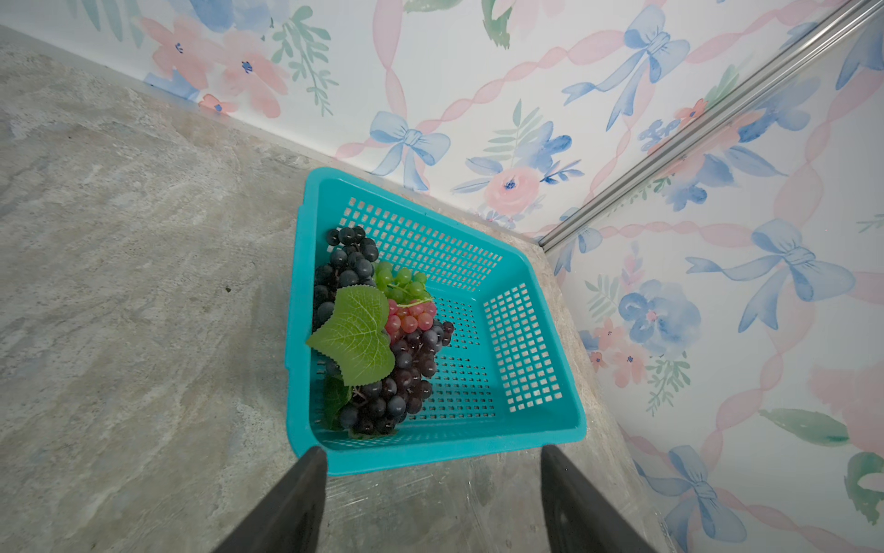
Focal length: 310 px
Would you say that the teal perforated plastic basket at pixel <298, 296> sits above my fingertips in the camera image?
Yes
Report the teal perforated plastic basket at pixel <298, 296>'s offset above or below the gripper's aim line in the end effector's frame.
Down by 2.5 centimeters
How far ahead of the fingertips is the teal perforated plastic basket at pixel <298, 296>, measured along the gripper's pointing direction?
14.0 centimeters
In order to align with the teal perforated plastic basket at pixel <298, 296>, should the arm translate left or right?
Left
